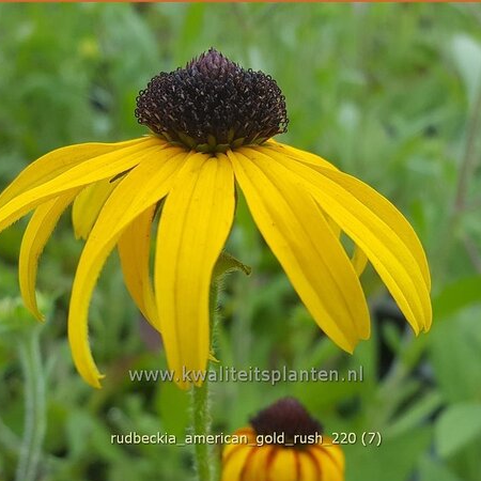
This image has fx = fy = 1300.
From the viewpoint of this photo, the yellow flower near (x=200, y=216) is 5.8 in away.
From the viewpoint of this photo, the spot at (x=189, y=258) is 5.6 in away.
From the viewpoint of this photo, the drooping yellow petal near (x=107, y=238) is 5.7 in away.
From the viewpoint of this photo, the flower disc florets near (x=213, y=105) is 6.5 in away.
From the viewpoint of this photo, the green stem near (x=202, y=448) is 6.4 in away.
